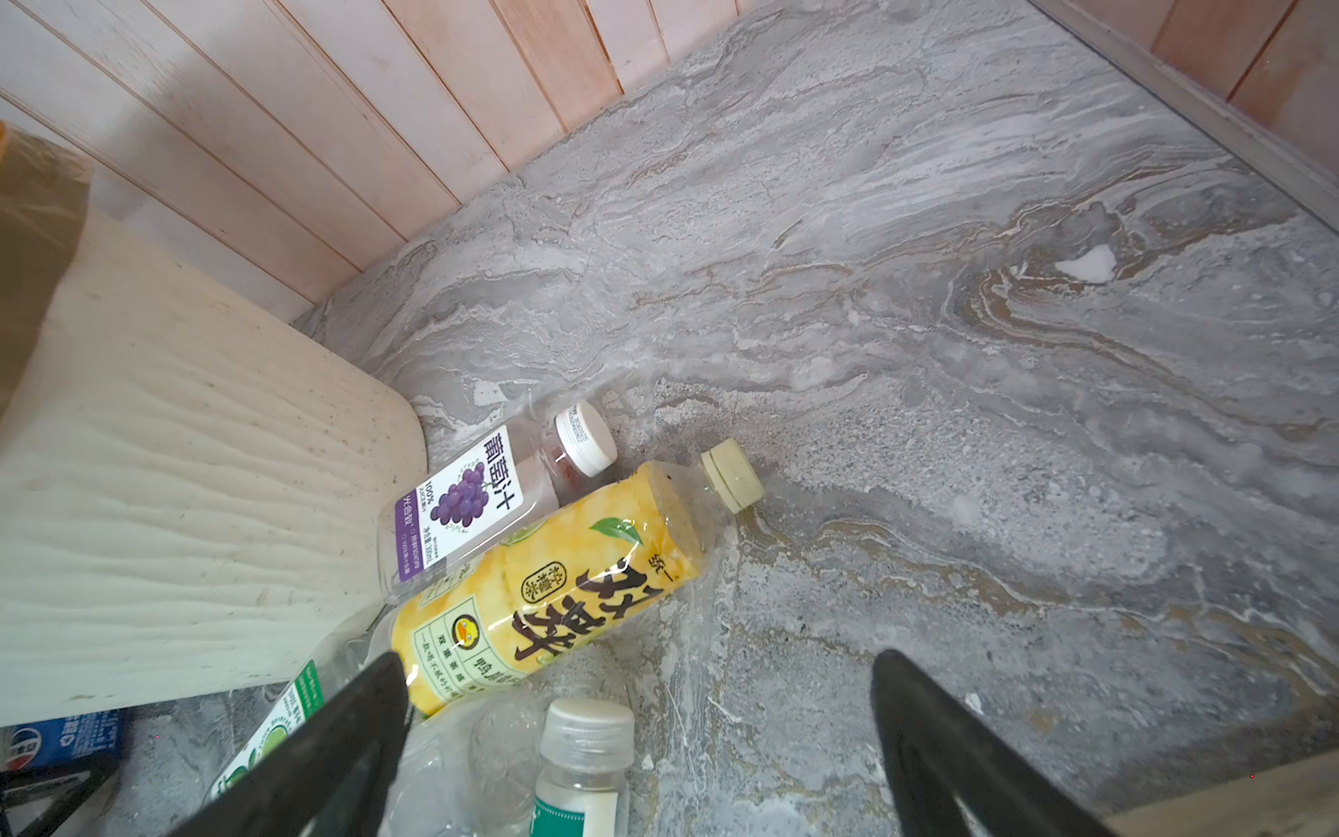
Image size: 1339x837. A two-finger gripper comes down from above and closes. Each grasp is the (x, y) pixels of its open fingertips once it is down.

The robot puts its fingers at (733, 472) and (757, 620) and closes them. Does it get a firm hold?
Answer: No

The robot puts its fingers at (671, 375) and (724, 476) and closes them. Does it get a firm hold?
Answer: No

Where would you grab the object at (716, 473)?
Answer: [[709, 439], [776, 541]]

